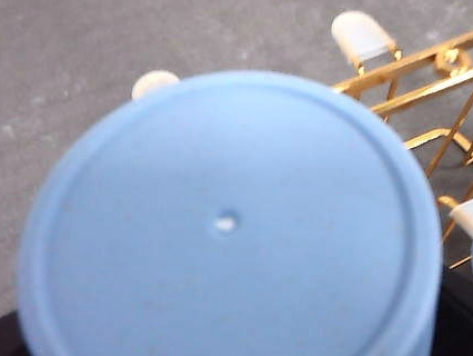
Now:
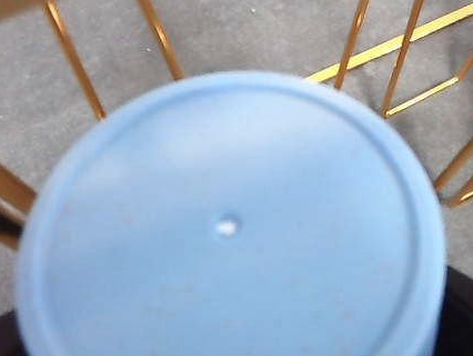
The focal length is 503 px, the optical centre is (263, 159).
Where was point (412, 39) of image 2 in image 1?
hidden
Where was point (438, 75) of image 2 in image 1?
hidden
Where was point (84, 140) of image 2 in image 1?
moved
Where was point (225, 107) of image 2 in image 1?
moved
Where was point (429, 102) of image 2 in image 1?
hidden
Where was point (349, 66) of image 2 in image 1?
hidden
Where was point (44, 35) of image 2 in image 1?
hidden
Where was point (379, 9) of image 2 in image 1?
hidden
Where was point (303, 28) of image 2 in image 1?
hidden
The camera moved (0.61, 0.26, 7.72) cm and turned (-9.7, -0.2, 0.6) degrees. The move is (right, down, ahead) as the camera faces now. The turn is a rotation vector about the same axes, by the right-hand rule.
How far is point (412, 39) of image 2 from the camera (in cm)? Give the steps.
Same point in image 1: hidden, so can't triangulate
Depth ≈ 26.5 cm
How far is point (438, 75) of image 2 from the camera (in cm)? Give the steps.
Same point in image 1: hidden, so can't triangulate
Depth ≈ 25.6 cm
